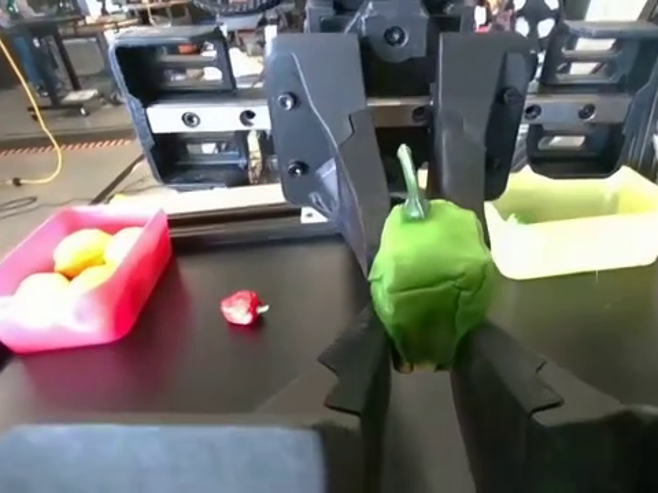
To get my fingers lined up with the red pepper at pixel x=243, y=307, which way and how far do I move sideways (millimetres)? Digits only. Use signs: + is left.
142
In the wrist cam view, is the green pepper at pixel x=431, y=273 up or down from where the gripper points, and by how much (millimetres)? Digits only. Positive means down.
-22
Question for the scene: gripper goes 100 mm ahead in its facing direction — is the red pepper at pixel x=243, y=307 still beyond it?
yes
